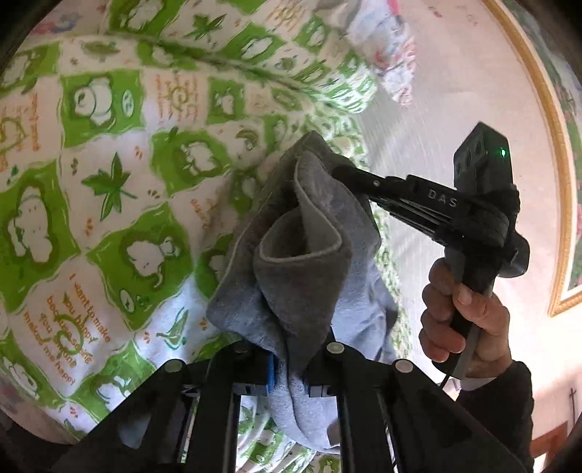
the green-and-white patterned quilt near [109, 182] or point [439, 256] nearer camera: The green-and-white patterned quilt near [109, 182].
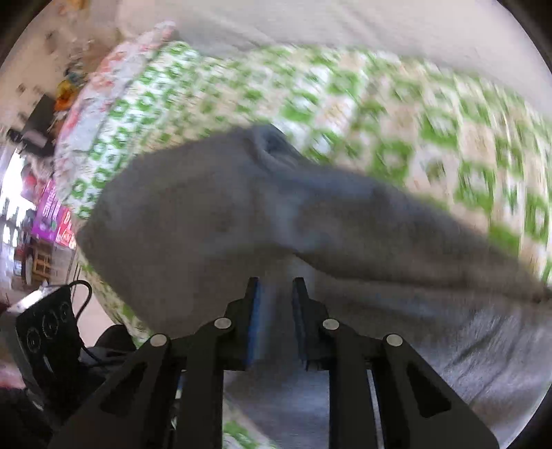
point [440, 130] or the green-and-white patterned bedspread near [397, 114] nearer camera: Point [440, 130].
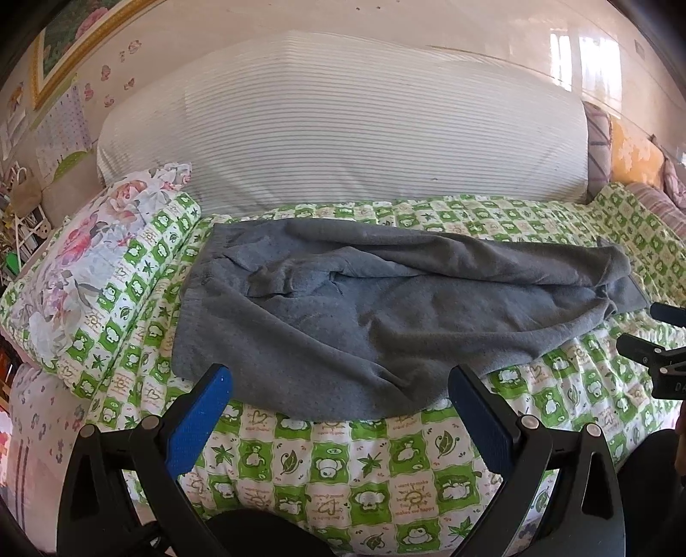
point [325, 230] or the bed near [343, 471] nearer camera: The bed near [343, 471].
